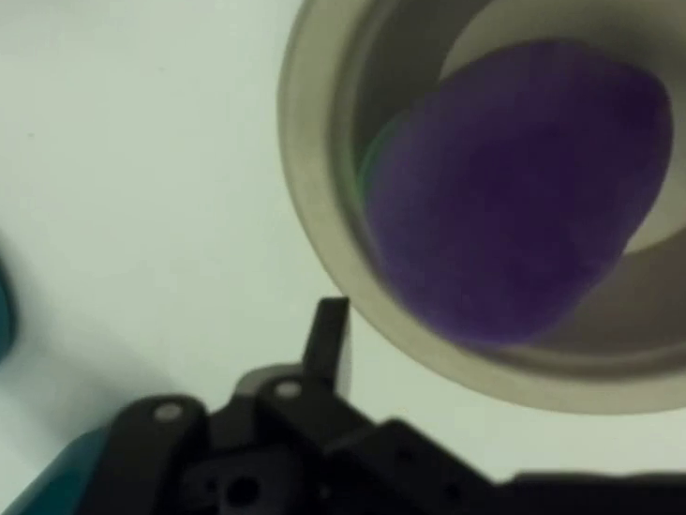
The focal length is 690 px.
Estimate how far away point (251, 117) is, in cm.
22.8
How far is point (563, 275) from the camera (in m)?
0.15
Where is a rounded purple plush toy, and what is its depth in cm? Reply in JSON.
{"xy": [513, 179], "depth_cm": 14.5}
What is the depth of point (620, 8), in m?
0.18
